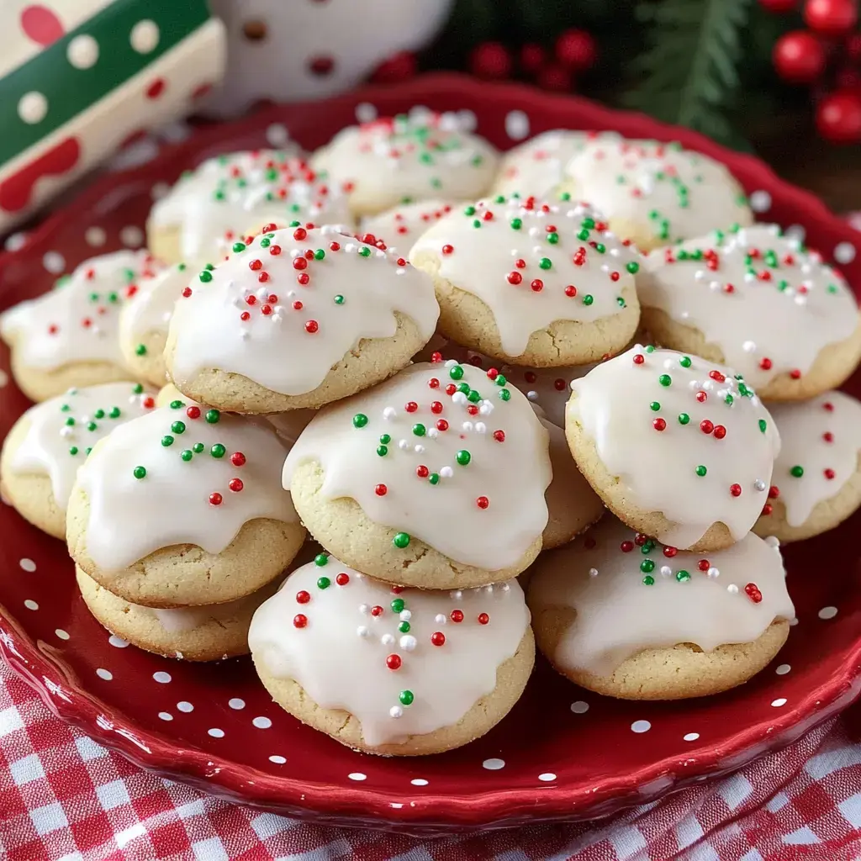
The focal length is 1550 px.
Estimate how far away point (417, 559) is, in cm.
31.6
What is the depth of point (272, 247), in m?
0.34
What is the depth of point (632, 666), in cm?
33.6
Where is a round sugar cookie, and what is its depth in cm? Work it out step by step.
Pixel: (393, 657)
Opposite edges: (248, 640), (530, 671)
Size in the image = sqrt((530 - 248)**2 + (671 - 640)**2) = 284 px
Actual size ~ 5.9 cm
Distance = focal length * actual size / size in the image = 1550 * 5.9 / 284 = 32.2 cm
